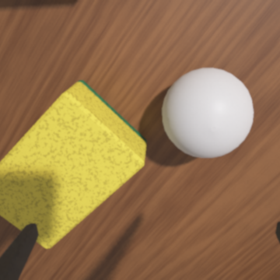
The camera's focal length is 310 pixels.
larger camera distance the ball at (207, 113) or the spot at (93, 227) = spot at (93, 227)
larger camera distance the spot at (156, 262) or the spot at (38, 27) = spot at (156, 262)
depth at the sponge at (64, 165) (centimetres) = 20.0
